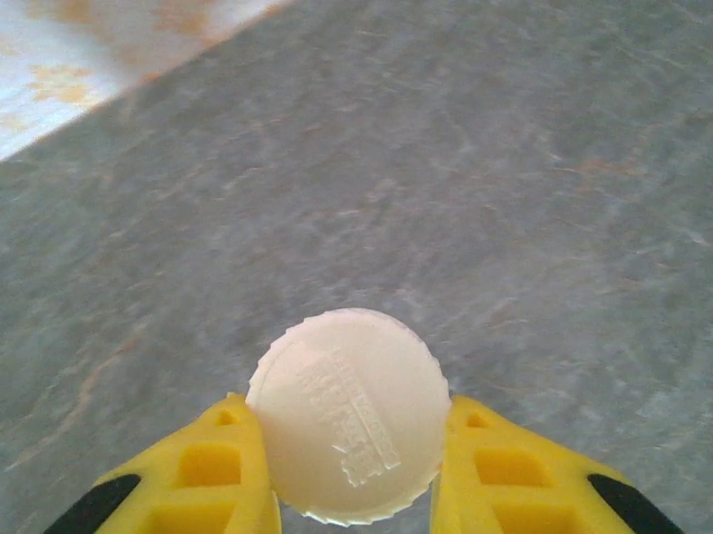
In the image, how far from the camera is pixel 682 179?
0.930 ft

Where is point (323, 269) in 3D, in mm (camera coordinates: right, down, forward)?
(-29, 5, 340)

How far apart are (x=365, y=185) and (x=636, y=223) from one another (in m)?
0.192

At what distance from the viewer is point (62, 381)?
0.387 meters

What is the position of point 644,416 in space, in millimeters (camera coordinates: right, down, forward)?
(172, 93, 262)

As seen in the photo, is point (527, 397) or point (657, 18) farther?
point (657, 18)

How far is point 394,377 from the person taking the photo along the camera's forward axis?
0.085 metres

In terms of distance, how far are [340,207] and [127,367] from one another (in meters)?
0.229

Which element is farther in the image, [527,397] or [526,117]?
[526,117]

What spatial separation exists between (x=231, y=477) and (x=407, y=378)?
3.6cm

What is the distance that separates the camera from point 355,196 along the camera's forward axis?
346mm

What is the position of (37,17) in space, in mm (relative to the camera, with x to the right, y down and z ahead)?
(-267, -203, 357)

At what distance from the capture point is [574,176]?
30.3 centimetres

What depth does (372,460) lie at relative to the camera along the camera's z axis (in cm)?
8.2

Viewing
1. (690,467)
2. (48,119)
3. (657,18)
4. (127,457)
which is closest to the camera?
(690,467)

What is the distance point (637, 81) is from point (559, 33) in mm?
68

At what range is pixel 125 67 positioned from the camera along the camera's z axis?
42.1 cm

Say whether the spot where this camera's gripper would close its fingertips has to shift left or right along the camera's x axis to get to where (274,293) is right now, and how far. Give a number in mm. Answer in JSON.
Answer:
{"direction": "left", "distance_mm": 69}

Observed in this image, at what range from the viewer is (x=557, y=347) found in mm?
283

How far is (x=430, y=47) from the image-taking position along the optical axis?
1.168ft

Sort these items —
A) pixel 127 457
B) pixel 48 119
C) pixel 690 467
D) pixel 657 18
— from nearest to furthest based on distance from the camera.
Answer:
pixel 690 467 < pixel 657 18 < pixel 127 457 < pixel 48 119

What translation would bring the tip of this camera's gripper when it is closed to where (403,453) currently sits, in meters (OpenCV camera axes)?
(0.007, -0.004, -0.023)

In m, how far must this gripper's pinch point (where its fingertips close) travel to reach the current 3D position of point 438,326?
0.220

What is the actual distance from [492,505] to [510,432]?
2.0cm

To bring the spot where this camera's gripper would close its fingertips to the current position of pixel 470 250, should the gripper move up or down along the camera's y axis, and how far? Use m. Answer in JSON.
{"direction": "up", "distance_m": 0.044}

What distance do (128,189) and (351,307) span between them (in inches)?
9.99

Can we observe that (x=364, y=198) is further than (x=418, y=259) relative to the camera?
Yes
